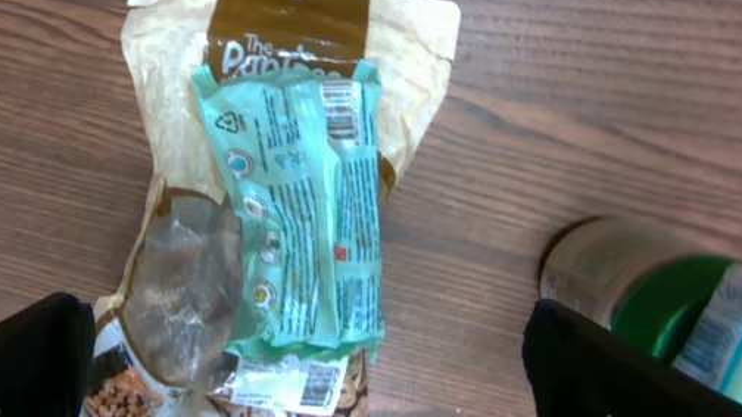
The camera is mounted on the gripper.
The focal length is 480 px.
For a straight-on approach to the brown snack pack near (225, 18), shift the end effector 3 cm to the left and 3 cm up.
The pale green pouch near (290, 124) lies ahead of the gripper tips, along the gripper axis, by 10 cm.
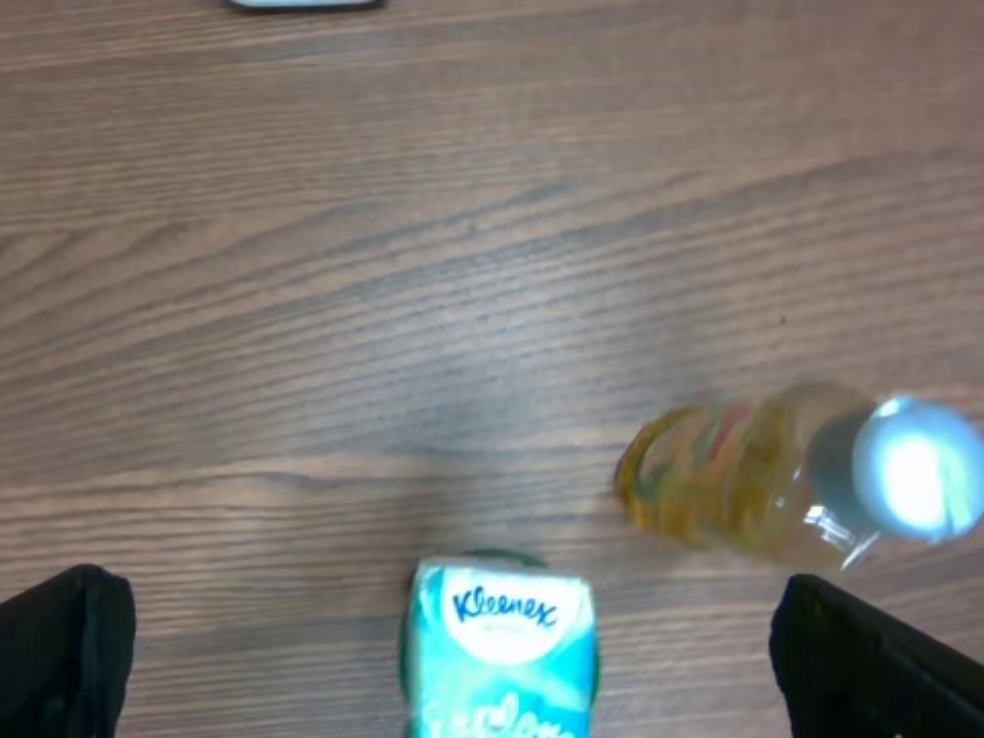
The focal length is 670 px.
For a straight-on approach to the teal packet, shift the end effector 2 cm to the right and 8 cm down.
The teal packet lies ahead of the gripper tips, along the gripper axis, by 6 cm.
